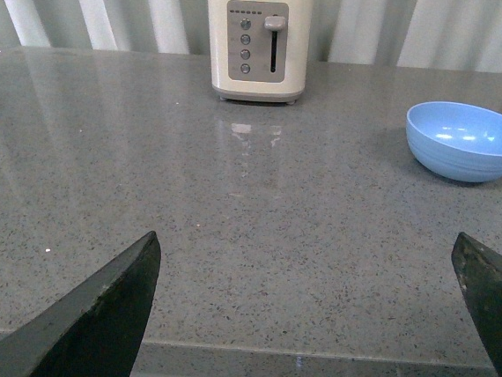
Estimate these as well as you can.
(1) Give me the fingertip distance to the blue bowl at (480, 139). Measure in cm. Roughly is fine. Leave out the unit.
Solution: 42
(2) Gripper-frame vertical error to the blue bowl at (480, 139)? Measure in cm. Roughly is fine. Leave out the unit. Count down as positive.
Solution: 11
